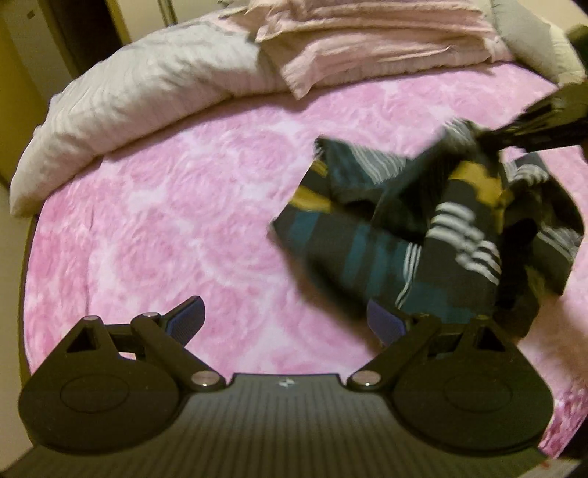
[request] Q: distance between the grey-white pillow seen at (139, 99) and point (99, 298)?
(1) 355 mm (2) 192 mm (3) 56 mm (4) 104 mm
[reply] (1)
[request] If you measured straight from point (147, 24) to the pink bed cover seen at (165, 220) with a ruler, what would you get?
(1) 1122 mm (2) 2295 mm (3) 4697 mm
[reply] (2)
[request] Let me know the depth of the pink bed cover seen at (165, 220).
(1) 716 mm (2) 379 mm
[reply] (2)
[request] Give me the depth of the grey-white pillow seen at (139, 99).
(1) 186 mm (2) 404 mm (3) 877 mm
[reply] (2)
